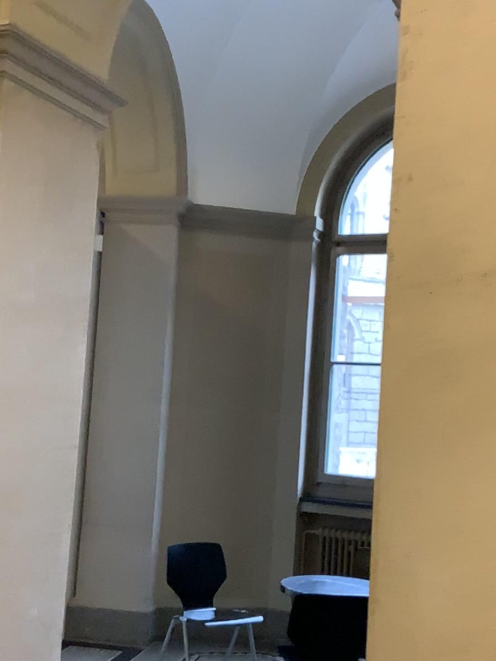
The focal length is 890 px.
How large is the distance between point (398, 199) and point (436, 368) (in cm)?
54

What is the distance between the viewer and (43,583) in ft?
13.4

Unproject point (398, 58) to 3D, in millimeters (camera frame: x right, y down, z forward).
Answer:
(478, -861, 2815)

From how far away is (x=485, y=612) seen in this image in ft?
7.81

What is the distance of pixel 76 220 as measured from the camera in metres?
4.24

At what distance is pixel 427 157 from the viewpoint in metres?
2.68

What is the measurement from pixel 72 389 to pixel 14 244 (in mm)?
734

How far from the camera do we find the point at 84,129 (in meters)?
4.31

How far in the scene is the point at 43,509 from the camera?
408cm

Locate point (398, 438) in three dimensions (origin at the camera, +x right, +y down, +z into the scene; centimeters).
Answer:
(45, 32, 262)

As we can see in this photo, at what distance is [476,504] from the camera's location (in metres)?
2.44

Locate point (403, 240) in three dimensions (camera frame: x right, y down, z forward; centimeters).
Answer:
(47, -27, 270)

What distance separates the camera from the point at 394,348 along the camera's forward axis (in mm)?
2659

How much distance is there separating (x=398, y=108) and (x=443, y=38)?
0.24 m

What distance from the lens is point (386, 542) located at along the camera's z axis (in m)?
2.60
